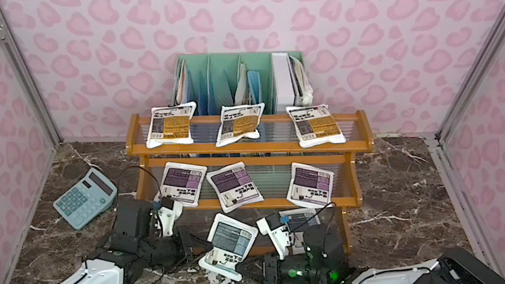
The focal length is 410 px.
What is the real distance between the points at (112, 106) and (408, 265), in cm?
90.1
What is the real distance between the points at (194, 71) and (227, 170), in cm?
32.1
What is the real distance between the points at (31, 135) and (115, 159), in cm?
24.2
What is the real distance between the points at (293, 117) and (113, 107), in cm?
59.1
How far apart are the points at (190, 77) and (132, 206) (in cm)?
49.3
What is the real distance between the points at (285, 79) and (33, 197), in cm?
77.5
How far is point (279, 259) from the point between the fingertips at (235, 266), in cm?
10.6
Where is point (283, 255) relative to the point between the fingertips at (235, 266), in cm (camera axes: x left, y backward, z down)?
-9.6, 4.8, -3.4
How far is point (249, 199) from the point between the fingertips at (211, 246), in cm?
12.9
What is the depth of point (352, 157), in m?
0.927
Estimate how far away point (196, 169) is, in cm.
95.0
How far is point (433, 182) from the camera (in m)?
1.129
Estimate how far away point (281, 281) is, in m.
0.796
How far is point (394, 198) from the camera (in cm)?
109.5
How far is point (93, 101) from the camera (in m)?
1.172
